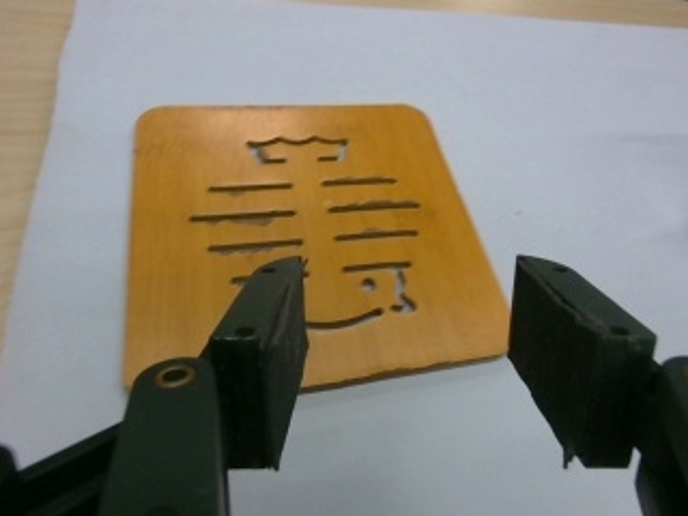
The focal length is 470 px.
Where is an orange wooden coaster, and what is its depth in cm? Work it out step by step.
Location: (269, 183)
Edge pixels: (132, 246), (480, 246)
Span in pixels = 480 - 132 = 348 px
Real span ≈ 14.0 cm
Distance from the camera = focal length · real span / span in pixels = 470 · 14.0 / 348 = 18.9 cm
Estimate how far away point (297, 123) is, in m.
0.23
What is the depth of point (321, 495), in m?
0.14
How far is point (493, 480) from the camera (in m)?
0.15
